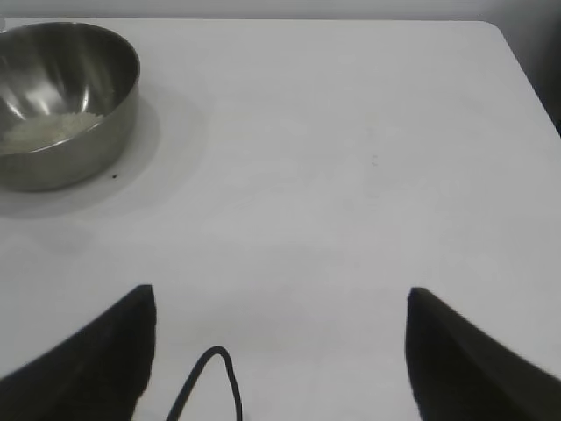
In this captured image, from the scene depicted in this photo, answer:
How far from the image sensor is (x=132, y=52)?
17.20 inches

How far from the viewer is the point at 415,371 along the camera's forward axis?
0.114 m

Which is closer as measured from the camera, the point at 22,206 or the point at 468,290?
the point at 468,290

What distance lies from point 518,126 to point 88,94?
0.464 metres

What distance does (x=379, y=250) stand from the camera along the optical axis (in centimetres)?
38.3

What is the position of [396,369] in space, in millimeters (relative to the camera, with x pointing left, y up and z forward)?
(-79, -118, 317)

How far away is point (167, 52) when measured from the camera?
0.585m

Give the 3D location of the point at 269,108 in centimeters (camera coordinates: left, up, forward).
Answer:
(1.6, 10.5, 51.1)

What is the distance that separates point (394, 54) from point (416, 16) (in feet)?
0.383

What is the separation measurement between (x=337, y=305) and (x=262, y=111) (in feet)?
0.819

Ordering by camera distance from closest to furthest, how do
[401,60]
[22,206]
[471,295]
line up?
[471,295] → [22,206] → [401,60]

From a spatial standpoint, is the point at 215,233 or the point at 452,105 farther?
the point at 452,105

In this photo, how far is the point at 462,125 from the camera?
0.491m

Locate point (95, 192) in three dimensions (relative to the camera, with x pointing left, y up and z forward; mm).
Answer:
(176, 8, 425)

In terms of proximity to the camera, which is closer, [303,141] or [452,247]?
[452,247]

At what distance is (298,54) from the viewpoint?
0.584m

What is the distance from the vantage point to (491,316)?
344 millimetres

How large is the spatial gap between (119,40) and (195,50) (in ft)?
0.495

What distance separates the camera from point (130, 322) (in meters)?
0.101

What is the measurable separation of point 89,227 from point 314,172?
21.2 cm

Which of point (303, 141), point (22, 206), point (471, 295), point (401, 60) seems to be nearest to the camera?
point (471, 295)

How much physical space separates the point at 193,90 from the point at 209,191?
16.4 centimetres

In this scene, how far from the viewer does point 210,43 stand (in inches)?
23.64
